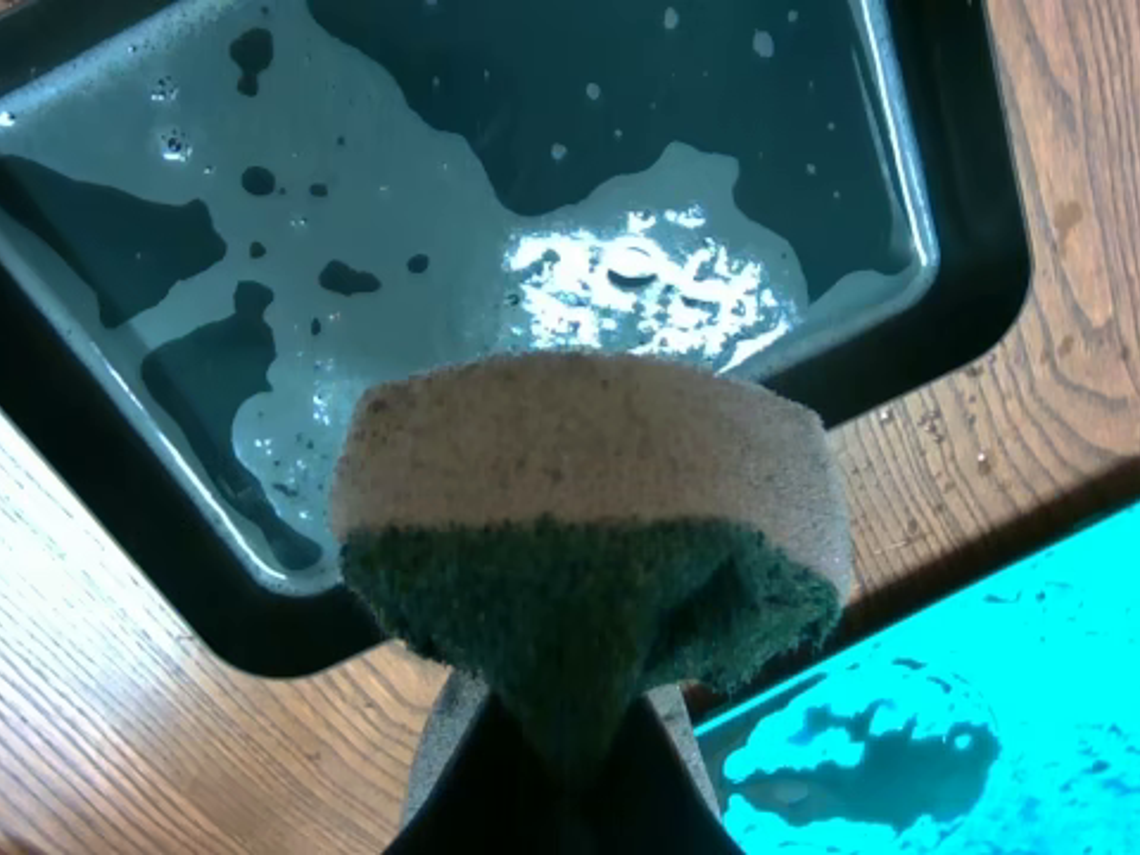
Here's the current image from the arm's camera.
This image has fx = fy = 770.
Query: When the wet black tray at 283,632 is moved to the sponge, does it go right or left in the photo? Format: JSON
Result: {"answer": "right"}
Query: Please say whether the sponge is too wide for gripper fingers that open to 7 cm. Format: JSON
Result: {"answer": false}
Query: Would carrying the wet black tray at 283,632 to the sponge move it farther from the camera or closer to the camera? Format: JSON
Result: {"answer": "closer"}
